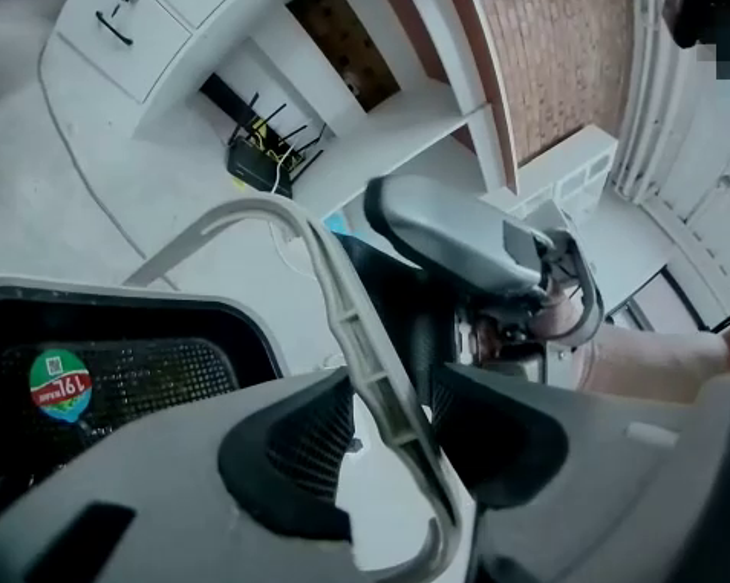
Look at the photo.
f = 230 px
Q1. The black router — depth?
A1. 721 mm

